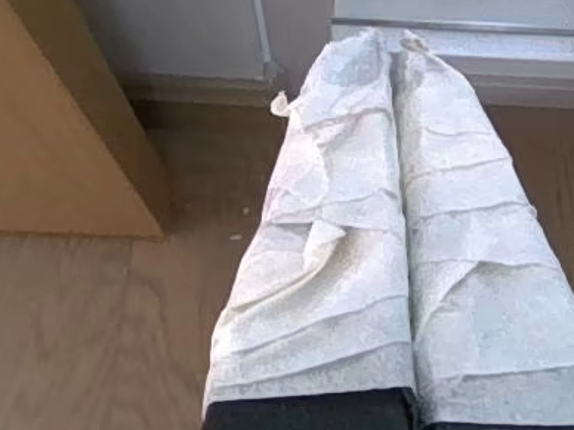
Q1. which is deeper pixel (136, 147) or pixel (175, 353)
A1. Pixel (175, 353)

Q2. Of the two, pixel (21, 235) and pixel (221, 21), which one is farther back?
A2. Pixel (21, 235)

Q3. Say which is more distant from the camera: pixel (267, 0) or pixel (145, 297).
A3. Pixel (145, 297)

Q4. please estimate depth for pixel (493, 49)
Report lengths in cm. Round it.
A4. Roughly 71 cm

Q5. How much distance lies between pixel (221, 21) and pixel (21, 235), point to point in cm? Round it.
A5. Roughly 25 cm

